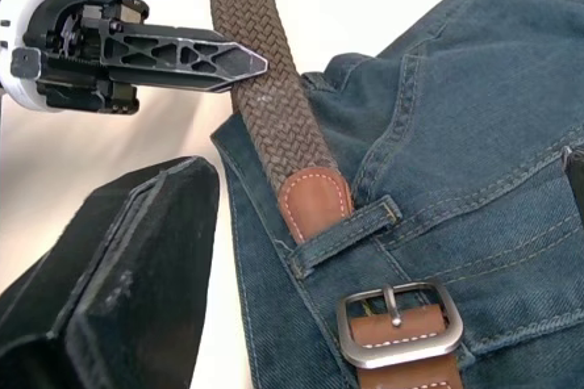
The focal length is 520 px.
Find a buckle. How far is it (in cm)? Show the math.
Position in the image: (363, 356)
Opposite edges: (338, 335), (457, 312)
Size in pixels = √((457 - 338)² + (335 - 312)²) = 121 px
True size ≈ 4.2 cm
Distance from the camera = focal length · true size / size in pixels = 520 · 4.2 / 121 = 18.0 cm
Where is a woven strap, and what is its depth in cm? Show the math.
Position in the image: (299, 162)
Opposite edges: (236, 105), (300, 83)
Size in pixels = √((300 - 236)² + (105 - 83)²) = 68 px
True size ≈ 3.3 cm
Distance from the camera = focal length · true size / size in pixels = 520 · 3.3 / 68 = 25.2 cm
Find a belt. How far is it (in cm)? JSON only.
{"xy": [401, 350], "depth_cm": 16.7}
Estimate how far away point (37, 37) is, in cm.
23.6
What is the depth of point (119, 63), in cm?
24.2
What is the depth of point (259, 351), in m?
0.200
